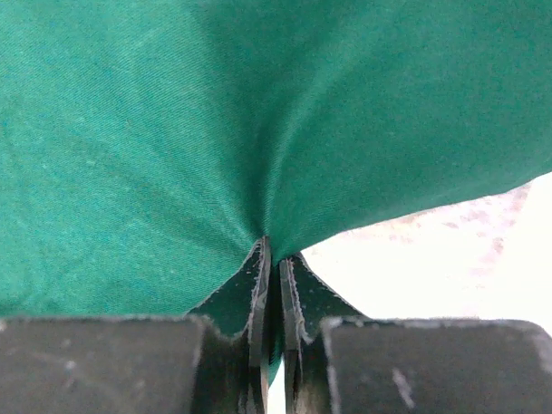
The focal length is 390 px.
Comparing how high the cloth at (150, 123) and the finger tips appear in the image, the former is higher.
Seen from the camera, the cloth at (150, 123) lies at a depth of 17.8cm.
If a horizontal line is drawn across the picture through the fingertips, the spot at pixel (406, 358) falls below it.
